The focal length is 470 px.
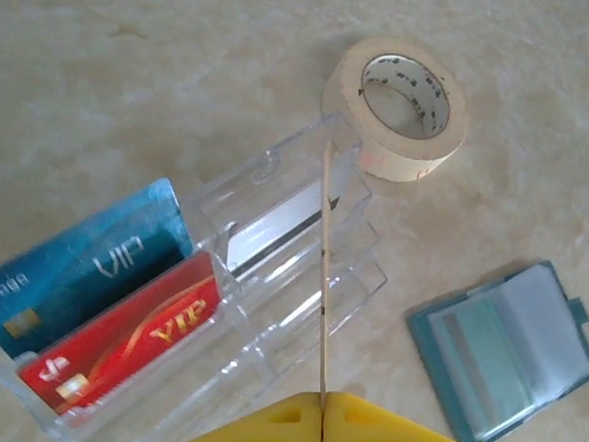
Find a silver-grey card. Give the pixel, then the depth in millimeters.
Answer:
(279, 228), 248 millimeters

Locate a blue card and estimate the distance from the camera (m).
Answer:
[76, 264], 0.185 m

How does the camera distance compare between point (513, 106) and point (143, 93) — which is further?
point (513, 106)

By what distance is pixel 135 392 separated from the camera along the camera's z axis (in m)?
0.259

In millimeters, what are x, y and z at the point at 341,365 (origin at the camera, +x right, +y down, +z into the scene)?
(32, 97, 306)

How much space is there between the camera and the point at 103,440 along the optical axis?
0.248 m

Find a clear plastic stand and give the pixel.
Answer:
[290,305]

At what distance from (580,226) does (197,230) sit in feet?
1.267

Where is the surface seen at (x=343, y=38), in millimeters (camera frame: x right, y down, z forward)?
(44, -162, 423)

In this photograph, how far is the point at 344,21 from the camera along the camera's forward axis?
0.432 meters

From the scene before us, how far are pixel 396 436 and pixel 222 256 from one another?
162 millimetres

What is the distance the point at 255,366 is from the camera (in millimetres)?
287

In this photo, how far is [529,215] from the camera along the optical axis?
1.364 ft

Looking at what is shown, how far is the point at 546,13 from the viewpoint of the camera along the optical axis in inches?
21.76

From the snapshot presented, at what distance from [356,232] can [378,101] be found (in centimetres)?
12.9

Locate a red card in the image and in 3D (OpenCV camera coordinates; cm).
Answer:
(125,347), at (-7.4, 5.5, 20.4)

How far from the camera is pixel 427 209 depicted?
0.380 metres

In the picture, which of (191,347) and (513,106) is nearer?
(191,347)

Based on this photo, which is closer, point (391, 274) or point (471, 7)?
point (391, 274)

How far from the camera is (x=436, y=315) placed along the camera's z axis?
1.097 ft

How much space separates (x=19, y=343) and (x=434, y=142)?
30.0cm
